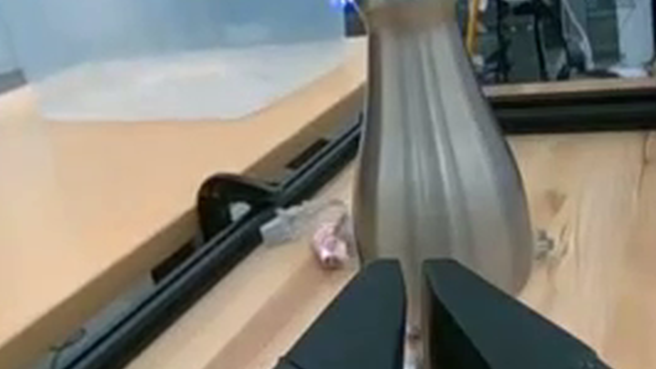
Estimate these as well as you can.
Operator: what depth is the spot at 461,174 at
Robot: 9.7 in.
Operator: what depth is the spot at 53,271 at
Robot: 24.4 in.
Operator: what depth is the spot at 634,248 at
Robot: 20.8 in.
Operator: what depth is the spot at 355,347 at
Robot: 3.1 in.
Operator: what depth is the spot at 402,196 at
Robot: 9.8 in.
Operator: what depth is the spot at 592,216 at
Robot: 23.0 in.
